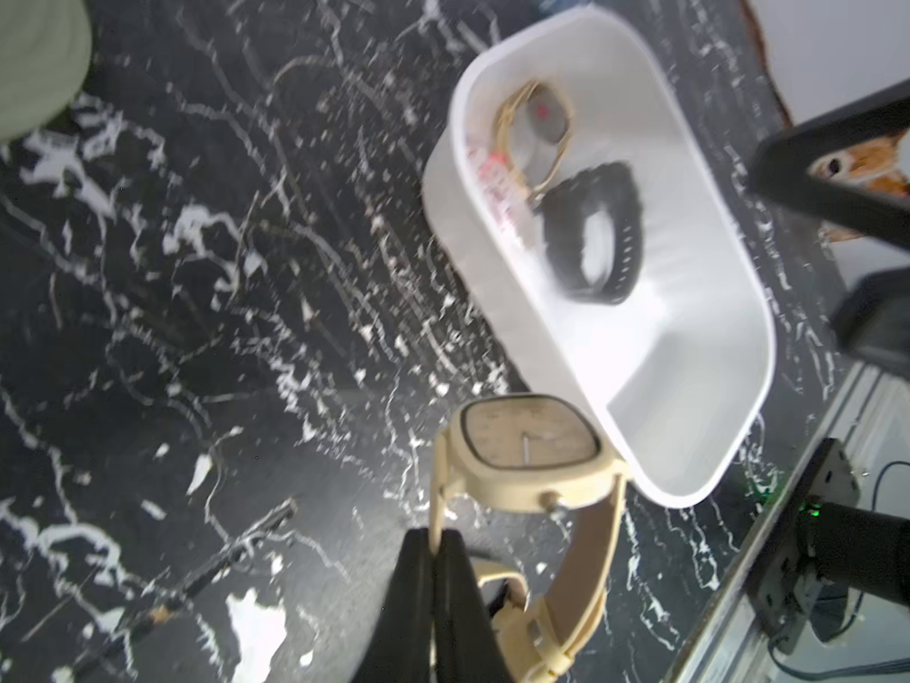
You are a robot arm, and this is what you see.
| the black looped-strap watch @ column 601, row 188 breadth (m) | 0.06 |
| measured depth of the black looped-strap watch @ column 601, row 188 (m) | 0.24 |
